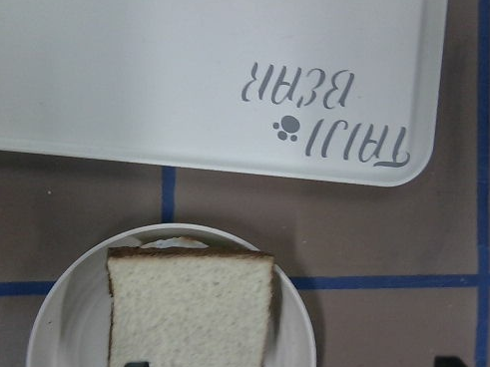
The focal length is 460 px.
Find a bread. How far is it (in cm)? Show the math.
Pixel: (191, 307)
Endpoints: (110, 344), (263, 344)
Apparent size = 263 - 110 = 153 px
Physical size ≈ 10.0 cm
Distance = focal length * physical size / apparent size = 460 * 10.0 / 153 = 30.1 cm
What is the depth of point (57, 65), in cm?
34.1
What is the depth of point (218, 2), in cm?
34.8
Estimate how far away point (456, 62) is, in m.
0.361
